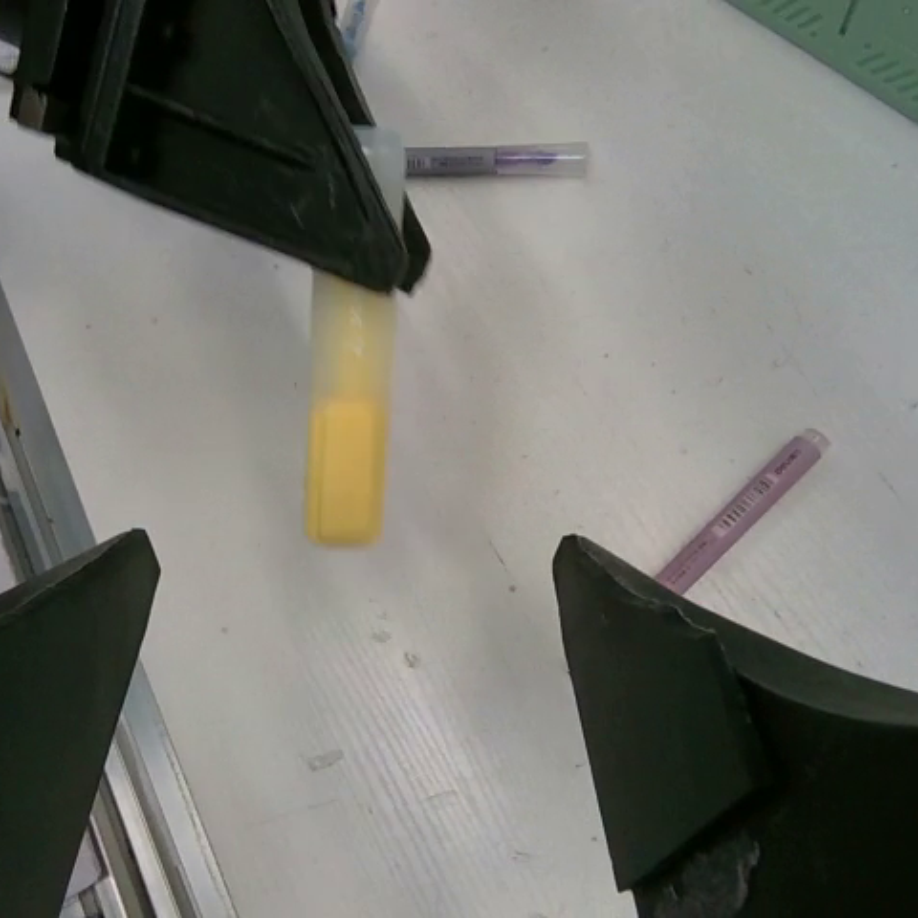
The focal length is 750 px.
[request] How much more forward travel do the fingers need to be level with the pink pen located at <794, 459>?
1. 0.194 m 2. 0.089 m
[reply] 2. 0.089 m
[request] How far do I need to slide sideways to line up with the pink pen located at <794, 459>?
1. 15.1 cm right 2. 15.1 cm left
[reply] 1. 15.1 cm right
